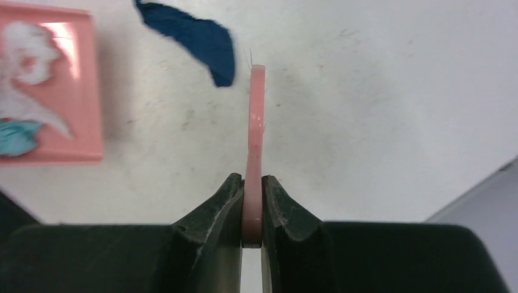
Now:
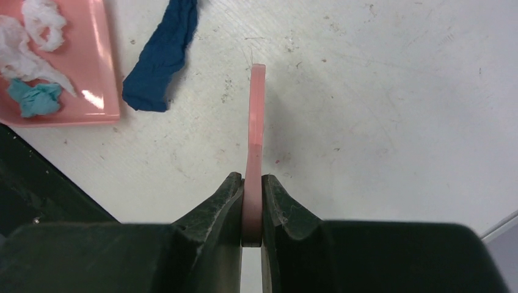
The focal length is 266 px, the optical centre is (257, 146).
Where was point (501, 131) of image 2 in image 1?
[402, 174]
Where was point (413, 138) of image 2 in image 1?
[342, 174]
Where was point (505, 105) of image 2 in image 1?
[407, 156]
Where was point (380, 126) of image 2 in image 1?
[318, 163]
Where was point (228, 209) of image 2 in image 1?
on the gripper
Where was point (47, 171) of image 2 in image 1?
out of view
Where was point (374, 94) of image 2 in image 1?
[315, 137]
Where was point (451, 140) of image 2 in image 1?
[369, 178]
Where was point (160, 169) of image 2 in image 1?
[113, 186]
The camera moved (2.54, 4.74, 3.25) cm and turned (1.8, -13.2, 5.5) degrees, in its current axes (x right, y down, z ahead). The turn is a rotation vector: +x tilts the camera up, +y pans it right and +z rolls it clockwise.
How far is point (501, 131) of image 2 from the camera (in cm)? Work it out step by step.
Same point in image 1: (402, 174)
Lens distortion: small
Without the rotation = (402, 174) rotated by (-1.8, 13.2, -5.5) degrees = (498, 168)
Disparity in y = 168 - 131 = 37 px
Pixels from centre = 168 - 146 = 22 px
Depth = (focal length * move down - pixels from centre * move ahead) / disparity = (266 * 4.74 - 22 * 3.25) / 37 = (1260.84 - 71.5) / 37 = 1189.34 / 37 = 32.1 cm
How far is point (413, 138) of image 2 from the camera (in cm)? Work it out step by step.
Same point in image 1: (342, 174)
Lens distortion: small
Without the rotation = (342, 174) rotated by (-1.8, 13.2, -5.5) degrees = (420, 174)
Disparity in y = 174 - 138 = 36 px
Pixels from centre = 174 - 146 = 28 px
Depth = (focal length * move down - pixels from centre * move ahead) / disparity = (266 * 4.74 - 28 * 3.25) / 36 = (1260.84 - 91) / 36 = 1169.84 / 36 = 32.5 cm
